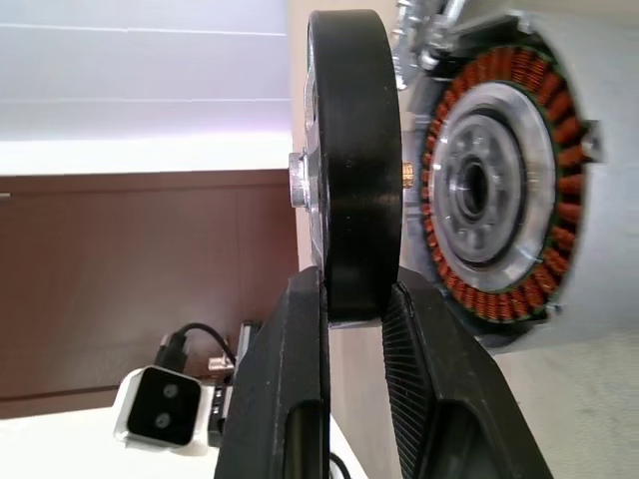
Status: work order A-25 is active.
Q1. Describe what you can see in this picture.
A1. My black gripper fingers are holding a round black-rimmed part upright beside a pale cylindrical body with a ring of copper coils, with a brown panelled surface and a small device with a dark square face in the background.

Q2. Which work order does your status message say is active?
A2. The active work order is A-25.

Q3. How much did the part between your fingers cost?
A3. I can't tell its cost from a photo.

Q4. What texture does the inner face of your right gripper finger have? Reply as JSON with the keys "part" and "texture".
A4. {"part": "right gripper finger", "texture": "ridged"}

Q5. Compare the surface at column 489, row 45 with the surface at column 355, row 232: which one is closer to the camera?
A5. surface at column 355, row 232

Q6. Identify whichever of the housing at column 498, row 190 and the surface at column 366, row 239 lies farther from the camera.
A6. housing at column 498, row 190

